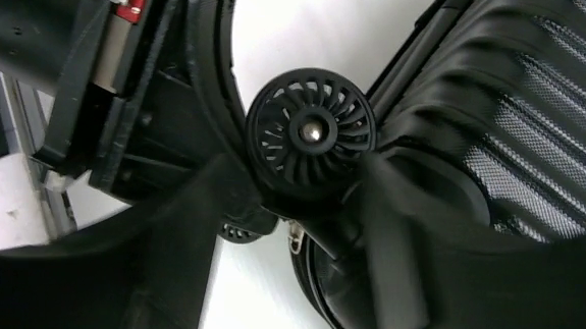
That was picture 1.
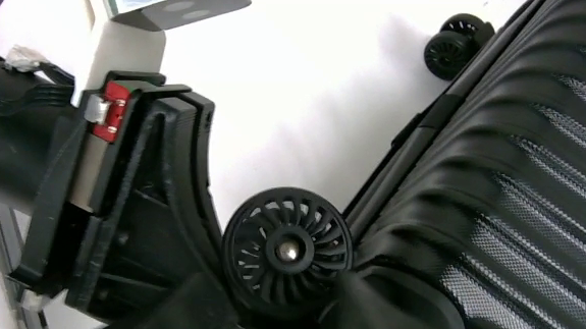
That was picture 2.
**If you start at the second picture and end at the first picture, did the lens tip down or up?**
Down.

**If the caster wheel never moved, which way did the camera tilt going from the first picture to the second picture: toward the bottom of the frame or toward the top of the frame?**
Toward the top of the frame.

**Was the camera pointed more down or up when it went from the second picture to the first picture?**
Down.

